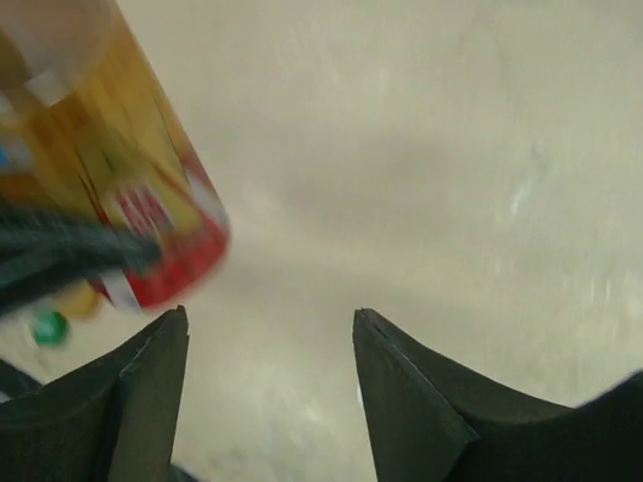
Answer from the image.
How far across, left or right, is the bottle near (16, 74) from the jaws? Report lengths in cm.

left by 6.5

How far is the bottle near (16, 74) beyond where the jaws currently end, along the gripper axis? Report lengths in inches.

1.5

